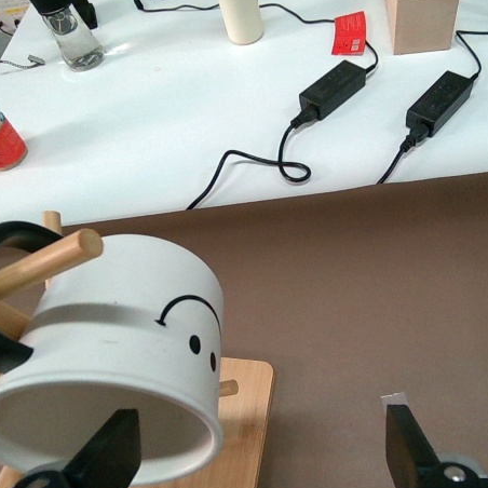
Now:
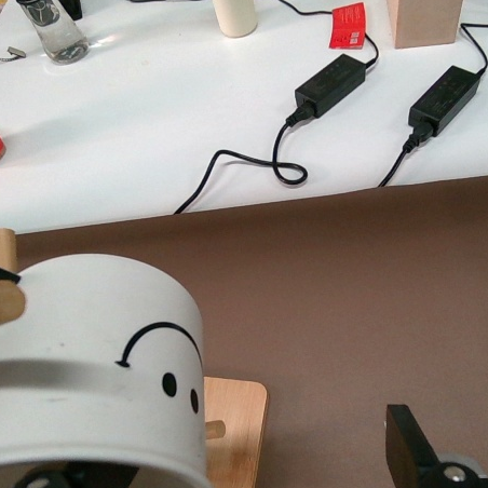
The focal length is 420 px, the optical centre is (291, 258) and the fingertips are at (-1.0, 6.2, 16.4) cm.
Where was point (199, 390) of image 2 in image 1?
[217, 354]
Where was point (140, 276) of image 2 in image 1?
[174, 256]
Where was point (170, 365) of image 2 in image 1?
[196, 329]
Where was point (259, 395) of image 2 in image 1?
[266, 373]
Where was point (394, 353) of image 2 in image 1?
[390, 338]
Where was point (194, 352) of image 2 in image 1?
[216, 323]
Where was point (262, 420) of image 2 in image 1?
[269, 396]
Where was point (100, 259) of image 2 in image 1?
[142, 239]
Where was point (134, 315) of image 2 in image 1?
[170, 286]
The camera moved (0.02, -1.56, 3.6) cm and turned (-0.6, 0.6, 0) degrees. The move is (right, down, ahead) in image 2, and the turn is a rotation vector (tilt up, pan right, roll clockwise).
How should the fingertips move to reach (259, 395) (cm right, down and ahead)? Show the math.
Same point in image 1: (266, 373)
Lens distortion: small
Without the rotation = (266, 373) rotated by (0.6, -0.6, 0) degrees = (262, 368)
Disparity in y = 368 - 395 = -27 px
Pixels from centre = 368 - 258 = 110 px
Depth = (focal length * move down - pixels from centre * move ahead) / disparity = (420 * (-1.56) - 110 * 3.6) / (-27) = (-655.2 - 396) / (-27) = -1051.2 / (-27) = 38.9 cm
Right of the camera = (x - centre x) * depth / focal length = (259 - 291) * 38.9 / 420 = -3.0 cm
Down from the camera = (y - centre y) * depth / focal length = (395 - 258) * 38.9 / 420 = 12.7 cm
From the fingertips = (right, down, depth) - fingertips = (-3.0, 12.7, 38.9) - (-1.0, 6.2, 16.4) = (-2.0, 6.5, 22.5) cm
Between the fingers? no
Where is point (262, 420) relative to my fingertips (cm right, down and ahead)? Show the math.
Same point in image 1: (269, 396)
Lens distortion: small
Without the rotation = (269, 396) rotated by (0.6, -0.6, 0) degrees = (265, 391)
Disparity in y = 391 - 420 = -29 px
Pixels from centre = 391 - 258 = 133 px
Depth = (focal length * move down - pixels from centre * move ahead) / disparity = (420 * (-1.56) - 133 * 3.6) / (-29) = (-655.2 - 478.8) / (-29) = -1134 / (-29) = 39.1 cm
Right of the camera ≈ -2.7 cm
Down from the camera ≈ 15.2 cm
From the fingertips = (right, down, depth) - fingertips = (-2.7, 15.2, 39.1) - (-1.0, 6.2, 16.4) = (-1.7, 9.0, 22.7) cm
Between the fingers? no
